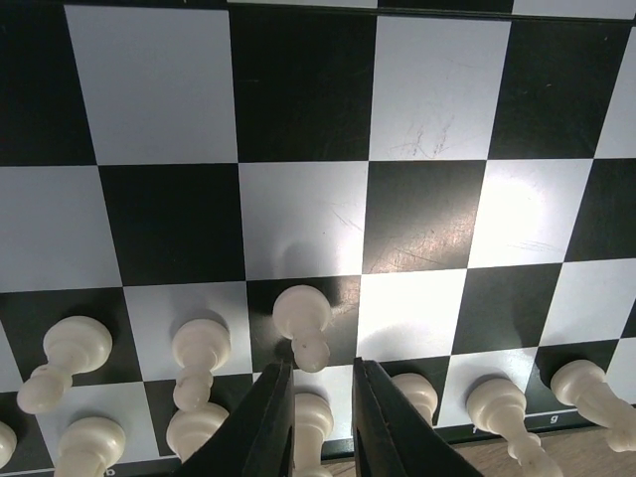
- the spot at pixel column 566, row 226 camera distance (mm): 112
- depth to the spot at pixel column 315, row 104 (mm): 89
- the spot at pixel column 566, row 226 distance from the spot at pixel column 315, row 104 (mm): 81
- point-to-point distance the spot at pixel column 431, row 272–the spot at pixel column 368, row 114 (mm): 48
